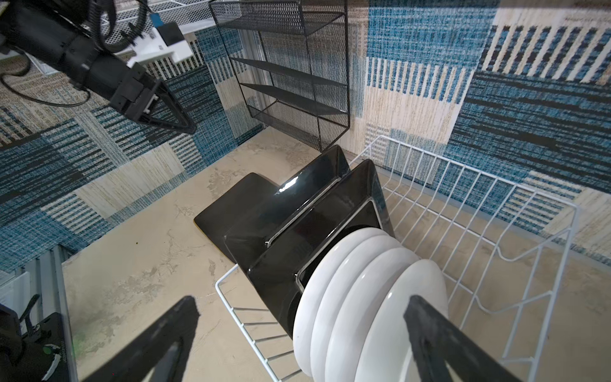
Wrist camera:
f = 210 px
What's the distance from my viewpoint to the point at (x=462, y=24)? Answer: 13.8in
Could you check if the point at (x=290, y=52) is closer to the camera than 20in? Answer: no
If I'm looking through this camera, how far away is the point at (x=313, y=185)? Answer: 11.8in
